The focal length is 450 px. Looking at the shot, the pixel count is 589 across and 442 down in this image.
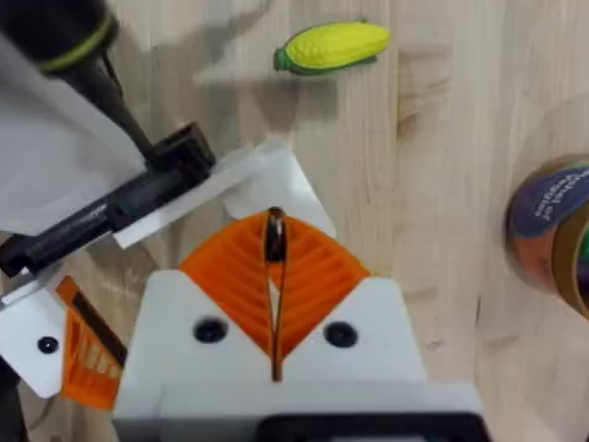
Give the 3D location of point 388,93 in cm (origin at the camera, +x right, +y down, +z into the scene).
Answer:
(8.0, -10.9, 39.1)

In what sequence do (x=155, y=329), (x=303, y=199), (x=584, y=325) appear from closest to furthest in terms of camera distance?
1. (x=155, y=329)
2. (x=303, y=199)
3. (x=584, y=325)

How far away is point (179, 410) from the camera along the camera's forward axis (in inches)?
3.98

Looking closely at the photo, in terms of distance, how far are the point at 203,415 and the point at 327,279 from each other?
0.08 meters

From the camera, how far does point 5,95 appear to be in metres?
0.11

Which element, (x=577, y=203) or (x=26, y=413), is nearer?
(x=577, y=203)

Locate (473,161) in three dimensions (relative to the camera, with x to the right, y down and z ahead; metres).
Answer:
(0.162, -0.055, 0.422)

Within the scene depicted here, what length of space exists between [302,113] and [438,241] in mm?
179

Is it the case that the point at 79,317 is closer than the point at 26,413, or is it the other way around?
the point at 79,317

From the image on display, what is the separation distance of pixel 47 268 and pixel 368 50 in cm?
27.6

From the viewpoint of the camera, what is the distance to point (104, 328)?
0.23 m

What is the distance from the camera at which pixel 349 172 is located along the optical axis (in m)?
0.40

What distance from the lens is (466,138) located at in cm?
41.5

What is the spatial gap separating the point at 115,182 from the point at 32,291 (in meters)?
0.08

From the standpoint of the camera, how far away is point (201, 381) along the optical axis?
116mm

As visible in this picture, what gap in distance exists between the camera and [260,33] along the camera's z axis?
14.13 inches

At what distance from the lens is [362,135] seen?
0.40m

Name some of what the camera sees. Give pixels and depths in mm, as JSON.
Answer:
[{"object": "toy corn cob", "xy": [336, 46], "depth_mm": 343}]
